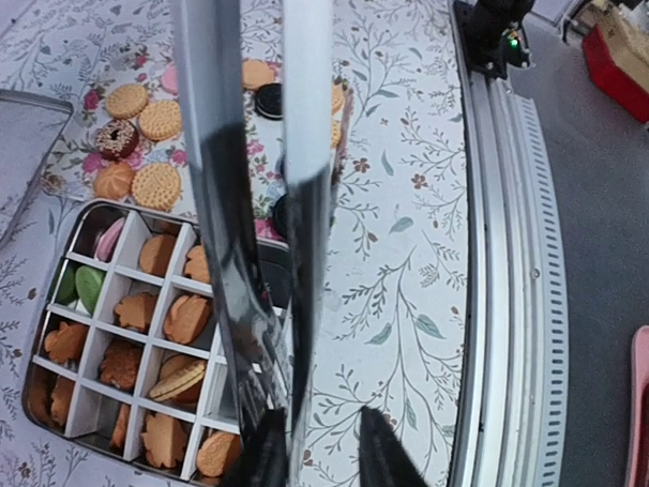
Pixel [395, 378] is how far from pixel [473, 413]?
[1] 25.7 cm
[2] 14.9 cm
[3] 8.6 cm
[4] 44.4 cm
3
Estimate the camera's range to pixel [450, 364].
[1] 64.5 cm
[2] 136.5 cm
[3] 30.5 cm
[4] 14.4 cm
3
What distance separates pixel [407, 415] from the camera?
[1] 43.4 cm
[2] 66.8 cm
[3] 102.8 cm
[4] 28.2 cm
4
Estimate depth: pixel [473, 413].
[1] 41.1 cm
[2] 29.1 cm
2
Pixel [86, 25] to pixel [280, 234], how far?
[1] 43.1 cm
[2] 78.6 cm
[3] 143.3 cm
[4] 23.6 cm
1
